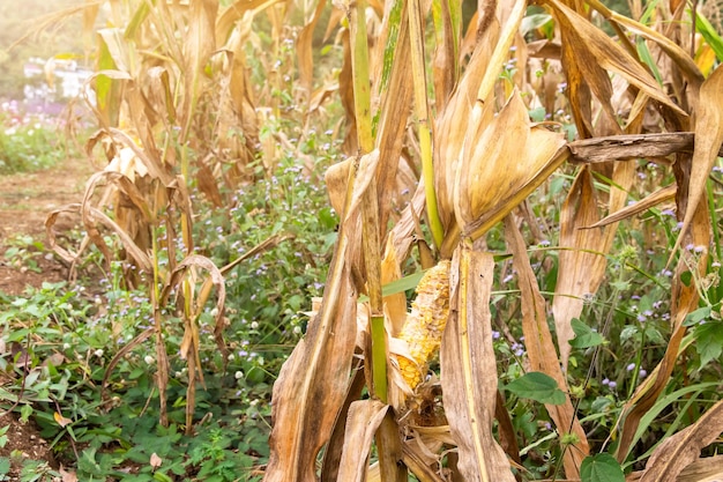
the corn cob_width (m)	0.042
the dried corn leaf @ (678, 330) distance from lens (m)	1.229
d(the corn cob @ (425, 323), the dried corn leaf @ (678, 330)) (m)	0.301
